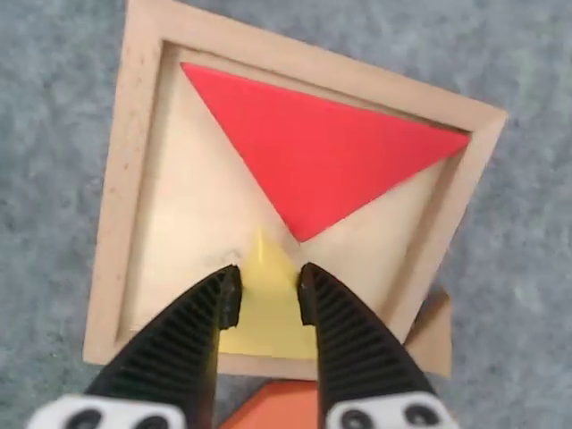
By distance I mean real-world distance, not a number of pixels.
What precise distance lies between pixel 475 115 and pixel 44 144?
0.444 ft

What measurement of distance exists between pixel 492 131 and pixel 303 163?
0.218ft

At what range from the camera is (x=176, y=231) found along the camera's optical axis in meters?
0.138

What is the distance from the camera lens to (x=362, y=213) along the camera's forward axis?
0.488ft

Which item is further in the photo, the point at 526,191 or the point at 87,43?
the point at 526,191

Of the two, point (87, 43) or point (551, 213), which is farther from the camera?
point (551, 213)

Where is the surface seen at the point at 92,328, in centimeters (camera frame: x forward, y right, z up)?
(14.1, -7.0, -3.9)

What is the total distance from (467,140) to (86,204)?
0.127m

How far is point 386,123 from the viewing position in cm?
12.8

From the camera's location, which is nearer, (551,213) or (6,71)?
(6,71)

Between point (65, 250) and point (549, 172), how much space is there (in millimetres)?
181

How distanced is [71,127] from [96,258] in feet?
0.138

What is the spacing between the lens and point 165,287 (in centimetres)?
14.6

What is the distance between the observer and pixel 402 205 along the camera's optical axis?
0.151 meters

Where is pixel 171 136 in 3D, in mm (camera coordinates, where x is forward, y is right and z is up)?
(125, -38, 24)

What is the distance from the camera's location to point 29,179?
0.123 m

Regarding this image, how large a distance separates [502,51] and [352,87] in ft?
0.187

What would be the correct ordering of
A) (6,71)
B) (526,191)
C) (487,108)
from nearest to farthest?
(6,71)
(487,108)
(526,191)

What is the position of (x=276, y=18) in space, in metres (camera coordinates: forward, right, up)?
(0.119, -0.005, 0.058)

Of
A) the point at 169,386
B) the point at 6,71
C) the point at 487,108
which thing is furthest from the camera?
the point at 487,108

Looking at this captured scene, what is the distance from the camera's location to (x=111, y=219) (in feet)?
0.417

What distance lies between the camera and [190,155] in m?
0.128

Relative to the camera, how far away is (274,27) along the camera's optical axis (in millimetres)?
120
